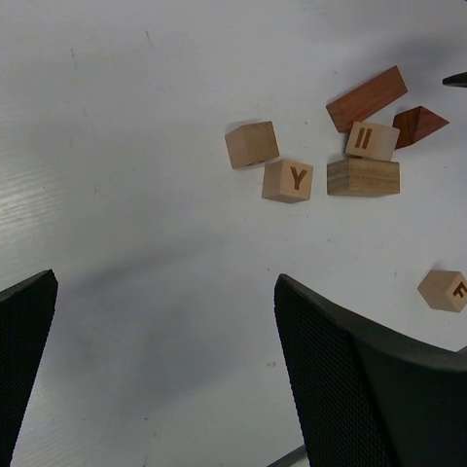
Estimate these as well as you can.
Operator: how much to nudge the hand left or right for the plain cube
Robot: right: 2.4 in
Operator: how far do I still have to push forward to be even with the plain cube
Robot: roughly 6.6 in
